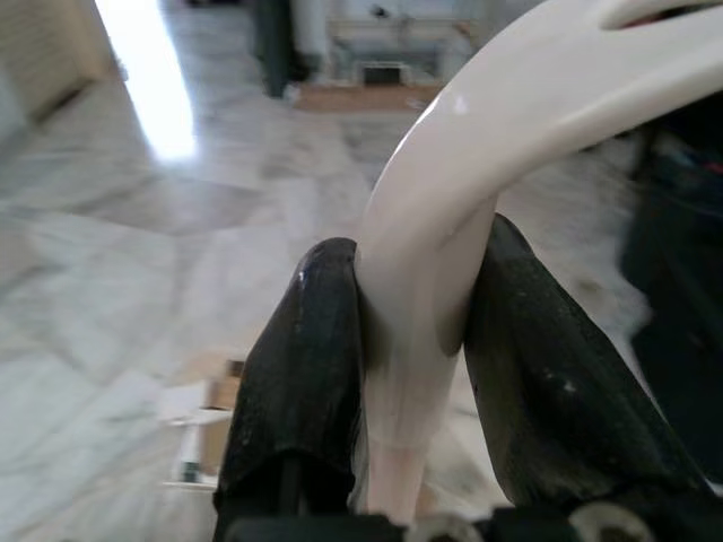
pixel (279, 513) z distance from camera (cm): 7.8
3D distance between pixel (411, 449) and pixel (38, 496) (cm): 94.4
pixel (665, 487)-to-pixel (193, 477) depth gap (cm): 69.7
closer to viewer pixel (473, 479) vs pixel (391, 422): pixel (391, 422)
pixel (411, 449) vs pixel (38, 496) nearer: pixel (411, 449)
